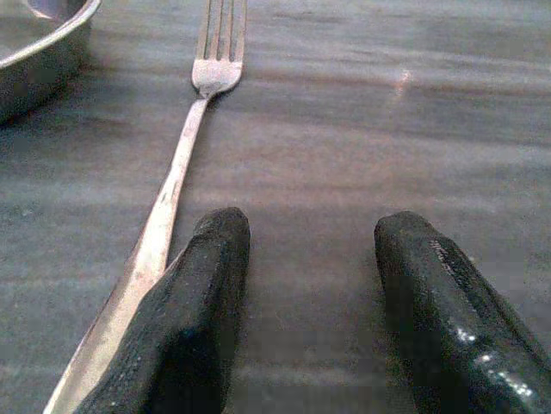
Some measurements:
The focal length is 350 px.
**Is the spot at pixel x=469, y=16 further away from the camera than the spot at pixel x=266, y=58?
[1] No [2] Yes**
2

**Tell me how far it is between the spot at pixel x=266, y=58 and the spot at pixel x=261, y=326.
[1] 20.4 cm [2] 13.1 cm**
2

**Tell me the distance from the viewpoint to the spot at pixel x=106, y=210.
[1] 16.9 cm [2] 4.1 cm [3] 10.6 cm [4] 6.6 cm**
3

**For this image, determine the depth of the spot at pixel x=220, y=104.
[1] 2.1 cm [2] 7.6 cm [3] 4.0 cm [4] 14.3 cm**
4

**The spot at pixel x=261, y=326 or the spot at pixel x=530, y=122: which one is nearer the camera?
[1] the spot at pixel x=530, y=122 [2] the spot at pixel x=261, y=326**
2

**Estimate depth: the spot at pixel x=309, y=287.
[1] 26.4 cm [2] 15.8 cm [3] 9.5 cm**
3

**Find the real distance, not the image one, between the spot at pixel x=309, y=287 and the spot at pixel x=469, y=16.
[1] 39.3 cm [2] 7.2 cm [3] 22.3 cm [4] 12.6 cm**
3

